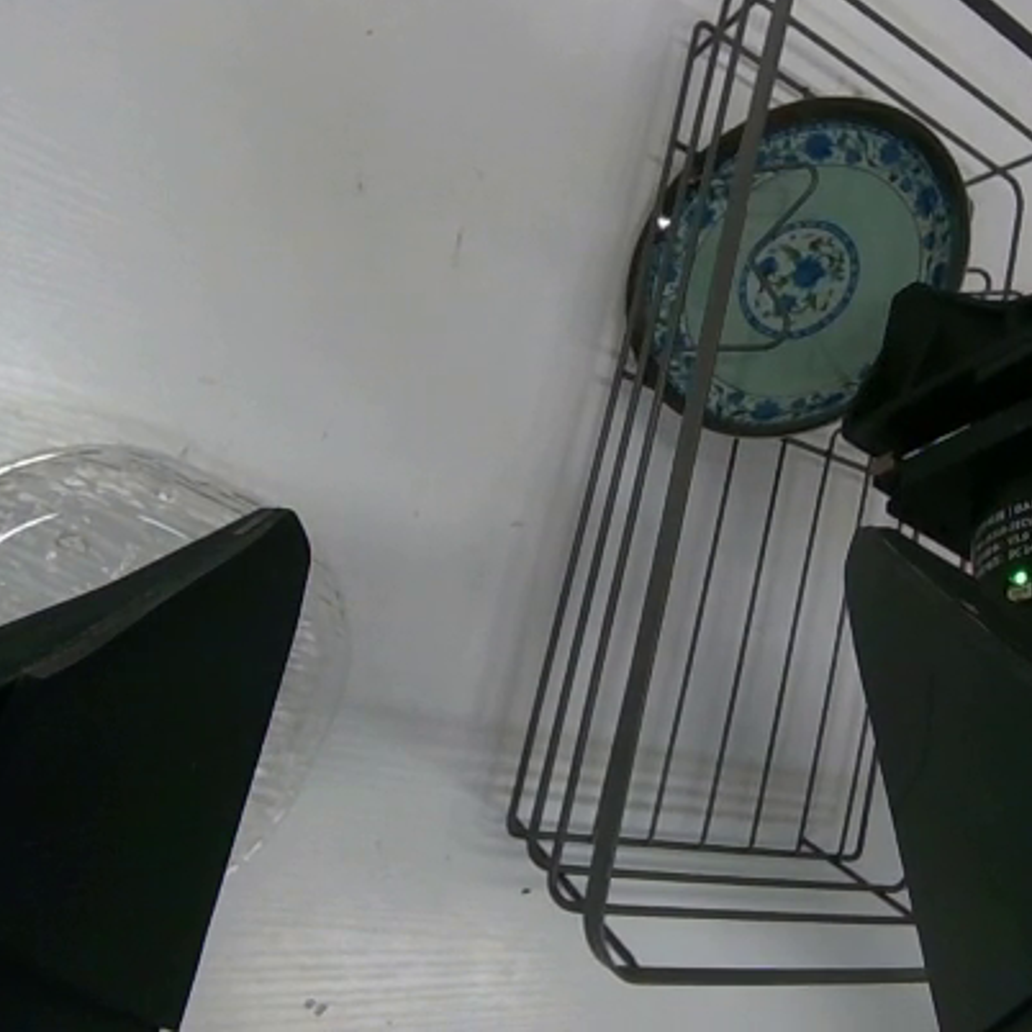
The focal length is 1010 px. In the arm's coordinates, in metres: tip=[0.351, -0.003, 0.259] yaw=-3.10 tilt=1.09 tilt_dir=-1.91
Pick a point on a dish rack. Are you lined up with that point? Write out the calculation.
Dish rack: pixel (699, 812)
Going straight down, the gripper lands at: (190, 517)
Error right in the image ≈ 0.233 m
Error up in the image ≈ -0.139 m
Image right, in the arm's axes = (cos(yaw), sin(yaw)) = (cos(-3.10), sin(-3.10)) = (-0.999, -0.042)
Image up, in the arm's axes = (-sin(yaw), cos(yaw)) = (0.042, -0.999)
Move = error right × image right + error up × image up = 0.233 × (-0.999, -0.042) + (-0.139) × (0.042, -0.999) = (-0.239, 0.129) m
Goal = tip + move = (0.351, -0.003) + (-0.239, 0.129) = (0.112, 0.126) m
Distance to move = √((-0.239)² + 0.129²) = 0.272 m
Lined up (within 0.02 m)? 0.272 ≥ 0.02, so no
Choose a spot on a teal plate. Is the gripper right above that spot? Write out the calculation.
Teal plate: pixel (858, 209)
Going straight down, the gripper lands at: (190, 517)
Error right in the image ≈ 0.230 m
Error up in the image ≈ 0.127 m
Image right, in the arm's axes = (cos(yaw), sin(yaw)) = (cos(-3.10), sin(-3.10)) = (-0.999, -0.042)
Image up, in the arm's axes = (-sin(yaw), cos(yaw)) = (0.042, -0.999)
Move = error right × image right + error up × image up = 0.230 × (-0.999, -0.042) + 0.127 × (0.042, -0.999) = (-0.224, -0.137) m
Goal = tip + move = (0.351, -0.003) + (-0.224, -0.137) = (0.127, -0.140) m
Distance to move = √((-0.224)² + (-0.137)²) = 0.263 m
Lined up (within 0.02 m)? 0.263 ≥ 0.02, so no
